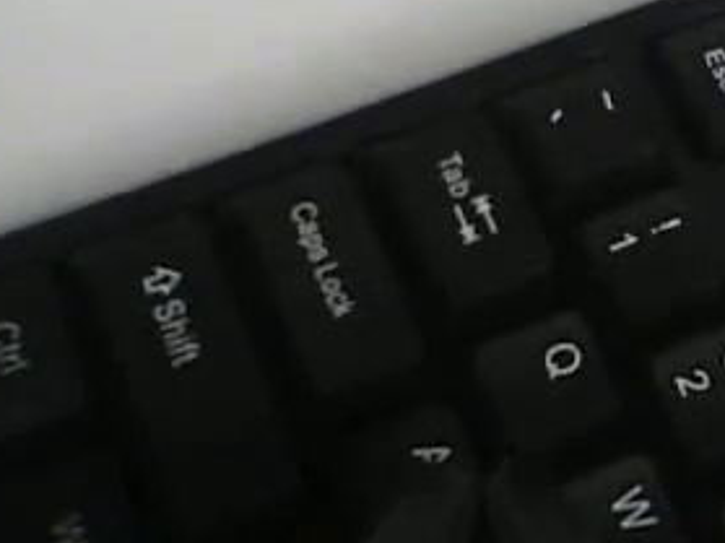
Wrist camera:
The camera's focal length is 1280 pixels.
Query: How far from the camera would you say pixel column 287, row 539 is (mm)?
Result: about 144 mm
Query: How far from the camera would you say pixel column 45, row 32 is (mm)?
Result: about 184 mm
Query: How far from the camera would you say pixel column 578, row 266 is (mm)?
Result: about 154 mm
